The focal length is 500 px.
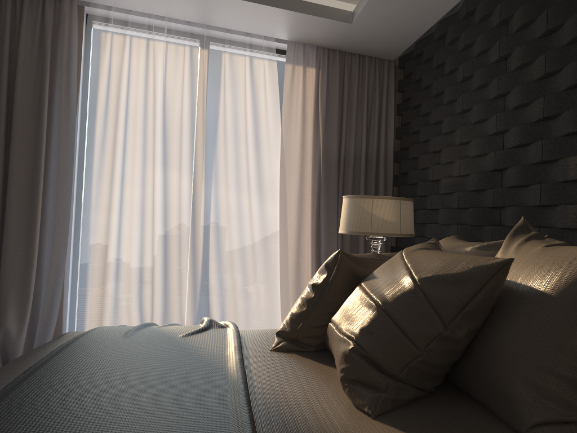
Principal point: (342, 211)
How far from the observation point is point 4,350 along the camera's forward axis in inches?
120

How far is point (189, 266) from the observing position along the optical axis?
3722 millimetres

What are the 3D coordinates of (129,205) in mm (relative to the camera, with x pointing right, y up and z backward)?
(-1506, 43, -3502)

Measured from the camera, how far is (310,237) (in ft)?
13.2

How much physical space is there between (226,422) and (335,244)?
2963 mm

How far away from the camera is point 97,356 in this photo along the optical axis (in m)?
1.55

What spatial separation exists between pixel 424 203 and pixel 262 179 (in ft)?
4.17

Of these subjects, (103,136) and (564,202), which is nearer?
(564,202)

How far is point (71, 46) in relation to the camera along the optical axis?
336 cm

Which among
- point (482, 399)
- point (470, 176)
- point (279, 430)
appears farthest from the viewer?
point (470, 176)

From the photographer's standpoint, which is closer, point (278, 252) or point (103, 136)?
point (103, 136)

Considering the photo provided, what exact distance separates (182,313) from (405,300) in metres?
2.79

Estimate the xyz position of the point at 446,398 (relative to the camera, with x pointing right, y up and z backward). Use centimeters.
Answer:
(28, -50, -133)

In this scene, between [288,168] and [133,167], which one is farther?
[288,168]

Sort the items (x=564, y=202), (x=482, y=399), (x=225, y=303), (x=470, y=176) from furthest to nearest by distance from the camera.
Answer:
(x=225, y=303) > (x=470, y=176) > (x=564, y=202) > (x=482, y=399)

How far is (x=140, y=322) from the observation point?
3557mm

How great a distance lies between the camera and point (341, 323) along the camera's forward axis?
4.64ft

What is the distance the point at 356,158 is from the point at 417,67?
0.91 m

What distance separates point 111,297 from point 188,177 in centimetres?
102

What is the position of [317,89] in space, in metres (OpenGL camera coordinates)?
(-0.21, 0.99, -4.02)

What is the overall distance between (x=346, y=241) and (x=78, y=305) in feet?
6.56

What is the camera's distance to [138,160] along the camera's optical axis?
3.55 metres

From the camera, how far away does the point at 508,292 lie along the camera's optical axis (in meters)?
1.29
